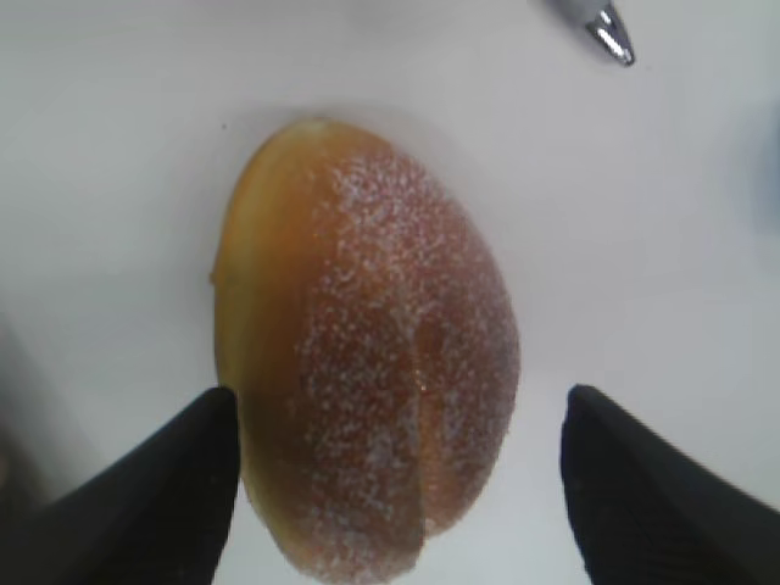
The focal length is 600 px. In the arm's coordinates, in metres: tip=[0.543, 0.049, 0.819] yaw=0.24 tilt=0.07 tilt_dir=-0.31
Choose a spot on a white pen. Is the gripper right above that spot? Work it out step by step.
White pen: at (591, 18)
Going straight down, the gripper lands at: (402, 430)
Error right in the picture ≈ 0.047 m
Error up in the picture ≈ 0.076 m
Picture right, in the arm's axes = (cos(yaw), sin(yaw)) = (cos(0.24), sin(0.24)) = (0.971, 0.238)
Picture up, in the arm's axes = (-sin(yaw), cos(yaw)) = (-0.238, 0.971)
Move = error right × picture right + error up × picture up = 0.047 × (0.971, 0.238) + 0.076 × (-0.238, 0.971) = (0.028, 0.085) m
New position = tip + move = (0.543, 0.049) + (0.028, 0.085) = (0.571, 0.134) m
Distance to move = √(0.028² + 0.085²) = 0.089 m
Lined up (within 0.02 m)? 0.089 ≥ 0.02, so no
